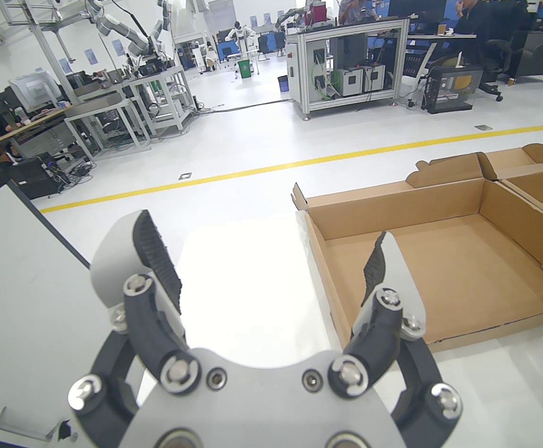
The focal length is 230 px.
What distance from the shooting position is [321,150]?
7.162 ft

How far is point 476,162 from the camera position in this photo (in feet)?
1.289

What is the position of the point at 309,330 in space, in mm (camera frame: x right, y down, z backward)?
(50, 141, -298)

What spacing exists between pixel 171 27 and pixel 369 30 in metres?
3.186

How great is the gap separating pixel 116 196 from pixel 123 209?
0.331 meters

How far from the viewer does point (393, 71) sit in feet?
8.787

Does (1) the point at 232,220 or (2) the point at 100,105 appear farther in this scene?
(2) the point at 100,105

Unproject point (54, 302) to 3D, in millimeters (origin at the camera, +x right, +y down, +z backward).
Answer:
(-461, 167, -440)

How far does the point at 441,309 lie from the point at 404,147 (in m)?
2.157

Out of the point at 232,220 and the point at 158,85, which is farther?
the point at 158,85

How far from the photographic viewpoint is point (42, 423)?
0.362 metres

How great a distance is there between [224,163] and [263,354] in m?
2.226

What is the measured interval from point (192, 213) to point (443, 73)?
2.898 meters

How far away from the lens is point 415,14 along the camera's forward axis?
2.459 metres

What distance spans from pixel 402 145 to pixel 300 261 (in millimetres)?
2165

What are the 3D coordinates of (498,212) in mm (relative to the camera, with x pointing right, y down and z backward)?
(374, -18, -357)

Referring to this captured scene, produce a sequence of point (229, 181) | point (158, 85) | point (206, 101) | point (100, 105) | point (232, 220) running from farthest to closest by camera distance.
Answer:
point (206, 101), point (158, 85), point (100, 105), point (229, 181), point (232, 220)

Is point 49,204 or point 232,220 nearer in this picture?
point 232,220

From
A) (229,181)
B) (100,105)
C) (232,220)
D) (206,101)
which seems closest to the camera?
(232,220)

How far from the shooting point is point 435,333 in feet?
0.860

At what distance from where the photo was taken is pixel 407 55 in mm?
2687

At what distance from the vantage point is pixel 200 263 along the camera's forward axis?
0.414 m

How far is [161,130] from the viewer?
11.816 feet
